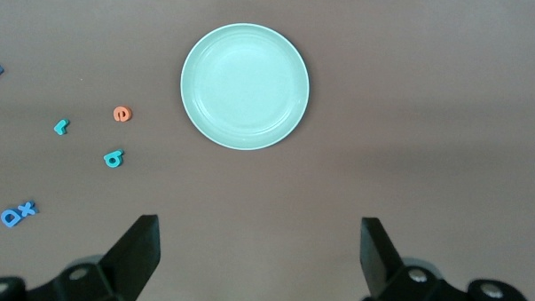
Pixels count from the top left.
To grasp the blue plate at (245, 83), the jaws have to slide left.
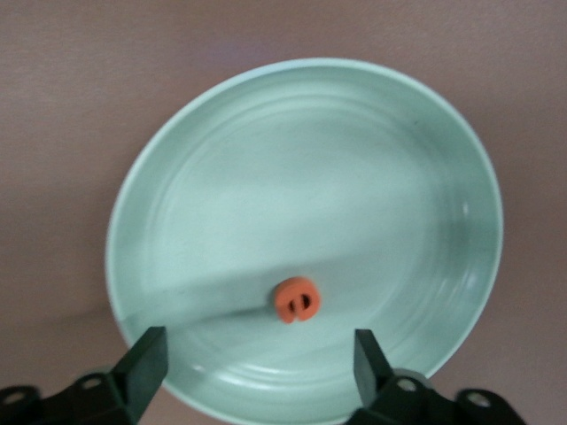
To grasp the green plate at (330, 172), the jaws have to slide right.
